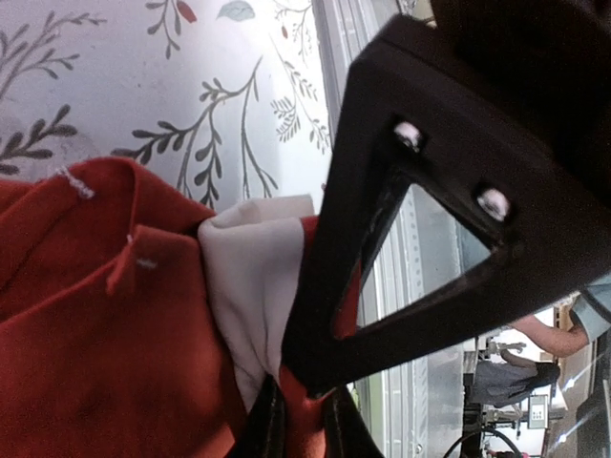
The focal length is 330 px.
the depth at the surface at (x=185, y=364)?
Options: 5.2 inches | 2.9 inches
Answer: 2.9 inches
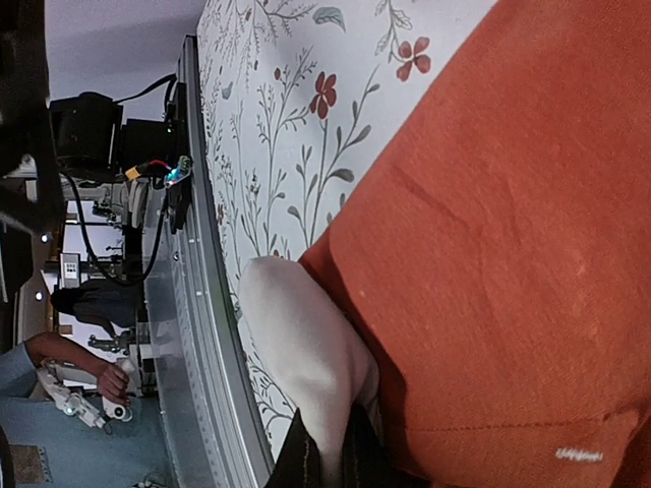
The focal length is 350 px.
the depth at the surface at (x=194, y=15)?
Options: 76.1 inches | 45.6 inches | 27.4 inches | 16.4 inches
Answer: 16.4 inches
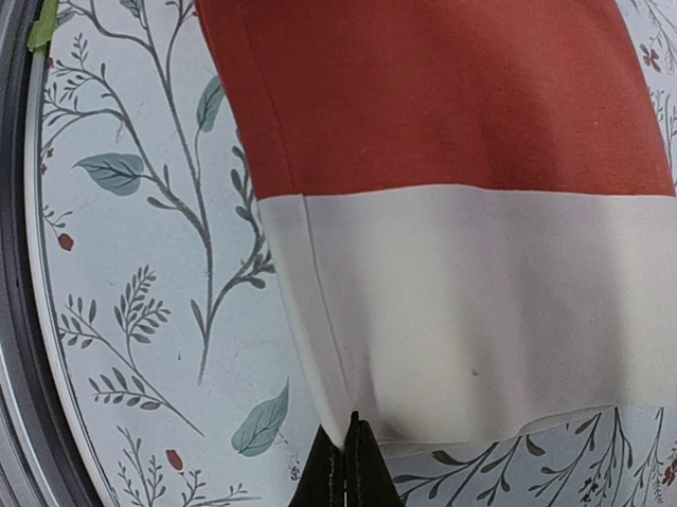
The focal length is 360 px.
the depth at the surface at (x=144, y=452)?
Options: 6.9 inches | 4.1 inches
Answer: 4.1 inches
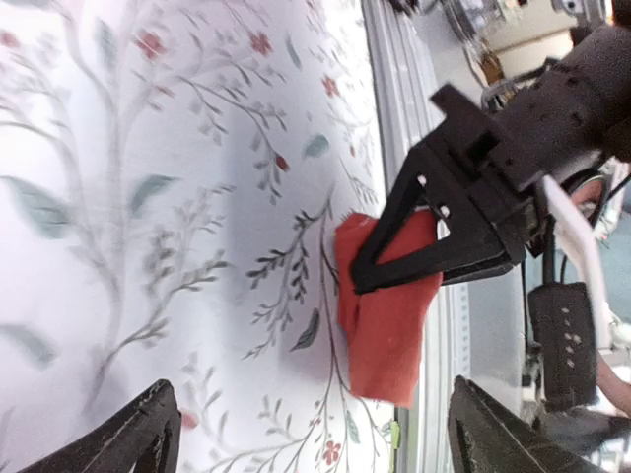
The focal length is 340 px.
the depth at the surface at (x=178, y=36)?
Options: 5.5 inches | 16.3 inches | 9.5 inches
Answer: 5.5 inches
